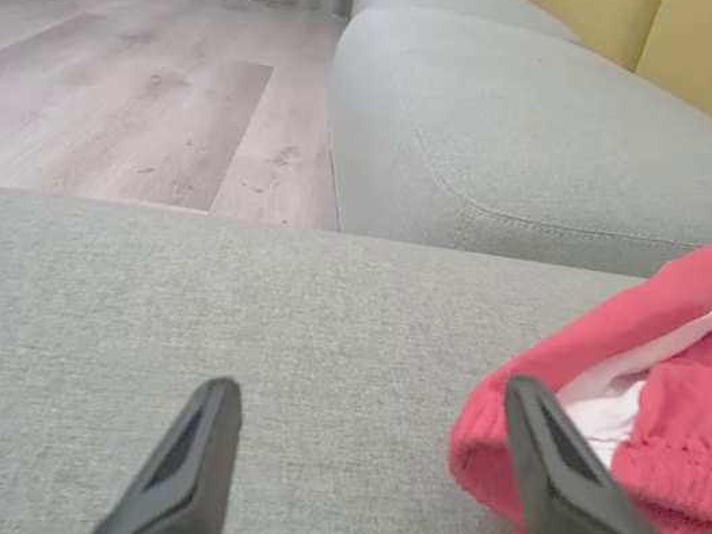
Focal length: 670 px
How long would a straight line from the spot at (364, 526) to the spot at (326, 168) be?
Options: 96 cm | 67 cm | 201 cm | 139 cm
139 cm

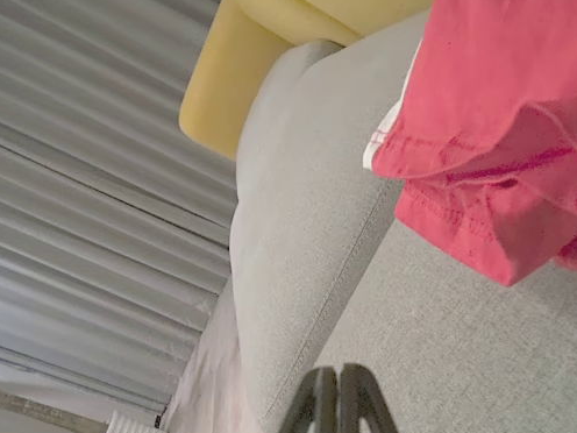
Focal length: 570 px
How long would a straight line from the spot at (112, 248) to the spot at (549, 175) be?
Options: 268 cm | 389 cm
389 cm

